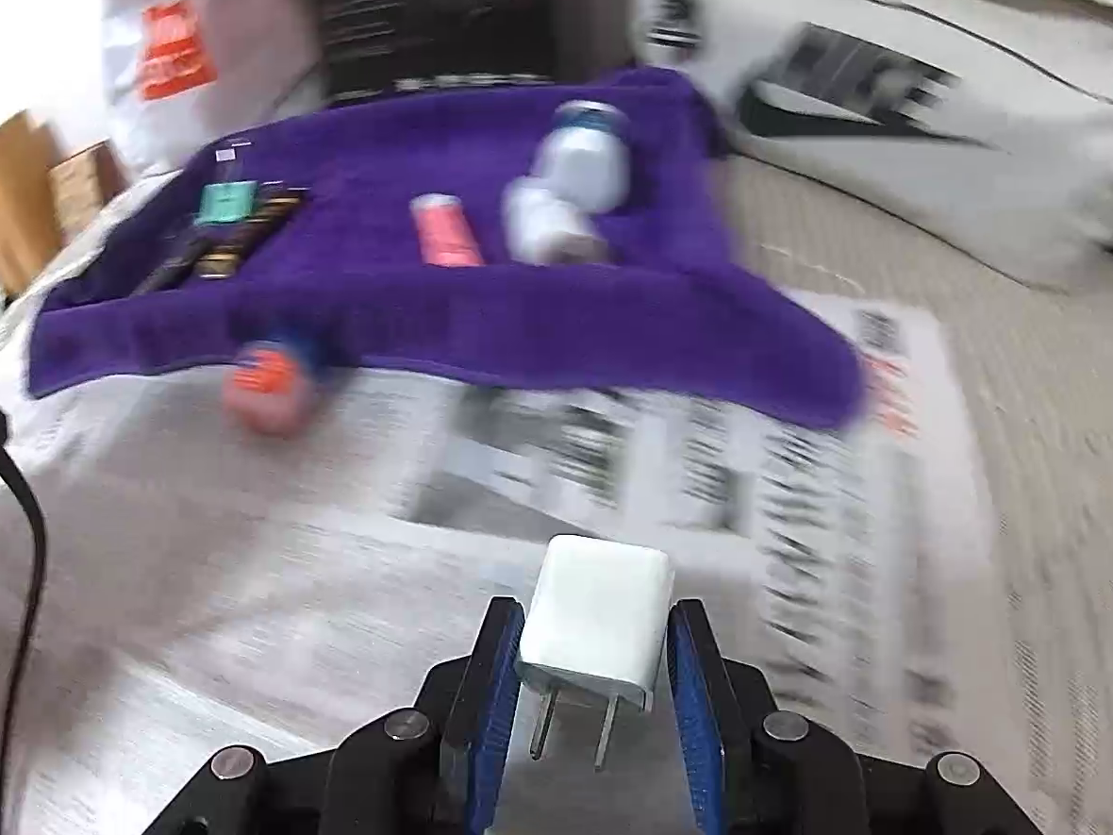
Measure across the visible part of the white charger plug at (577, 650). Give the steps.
True size ≈ 2.5 cm
Endpoints: (520, 641), (659, 664)
Apparent size = sqrt((659 - 520)^2 + (664 - 641)^2) = 141 px
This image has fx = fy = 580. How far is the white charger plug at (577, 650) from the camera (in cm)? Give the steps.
Depth = focal length * true size / apparent size = 580 * 2.5 / 141 = 10.3 cm
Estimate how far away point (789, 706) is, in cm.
12.5
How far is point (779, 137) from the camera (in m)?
0.273
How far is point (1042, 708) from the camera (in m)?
0.117
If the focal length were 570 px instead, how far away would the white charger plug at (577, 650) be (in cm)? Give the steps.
Depth = focal length * true size / apparent size = 570 * 2.5 / 141 = 10.1 cm
